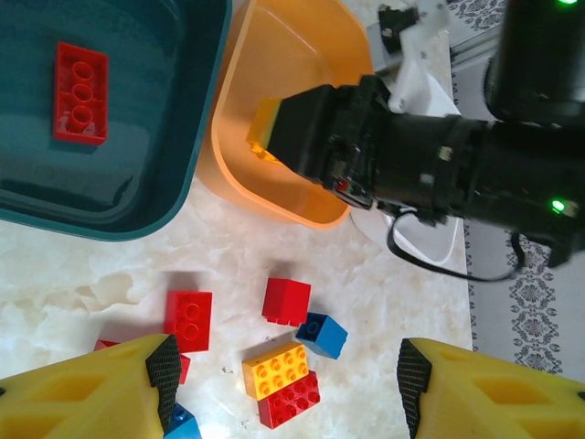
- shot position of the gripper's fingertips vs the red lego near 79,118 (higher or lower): Lower
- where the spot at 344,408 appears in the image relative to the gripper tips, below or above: Below
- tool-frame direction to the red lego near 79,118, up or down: Up
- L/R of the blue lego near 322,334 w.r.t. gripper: Right
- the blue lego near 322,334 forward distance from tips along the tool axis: 211 mm
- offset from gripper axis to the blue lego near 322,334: Right 34 mm, down 191 mm
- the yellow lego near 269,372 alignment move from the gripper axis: Left 18 mm, down 201 mm
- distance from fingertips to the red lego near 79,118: 242 mm
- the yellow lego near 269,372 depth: 335 mm
